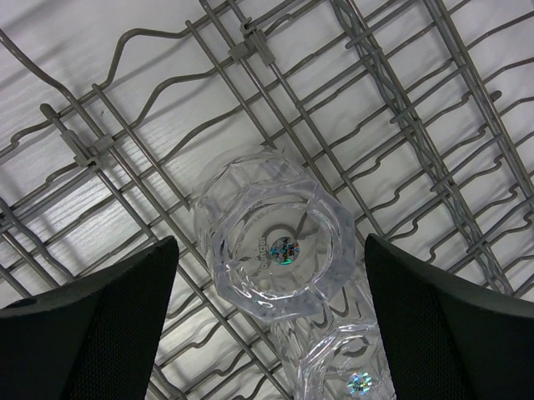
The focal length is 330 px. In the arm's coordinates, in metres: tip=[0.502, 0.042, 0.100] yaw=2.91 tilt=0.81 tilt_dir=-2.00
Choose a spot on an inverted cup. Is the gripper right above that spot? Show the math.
Inverted cup: at (250, 200)
Spot straight below the gripper: (268, 242)
Error right in the image ≈ -0.009 m
Error up in the image ≈ 0.020 m
Image right, in the arm's axes = (cos(yaw), sin(yaw)) = (cos(2.91), sin(2.91)) = (-0.973, 0.230)
Image up, in the arm's axes = (-sin(yaw), cos(yaw)) = (-0.230, -0.973)
Move = error right × image right + error up × image up = -0.009 × (-0.973, 0.230) + 0.020 × (-0.230, -0.973) = (0.004, -0.022) m
New position = tip + move = (0.502, 0.042) + (0.004, -0.022) = (0.506, 0.020) m
Length of the move = √(0.004² + (-0.022)²) = 0.022 m
Lined up (within 0.02 m)? 0.022 ≥ 0.02, so no
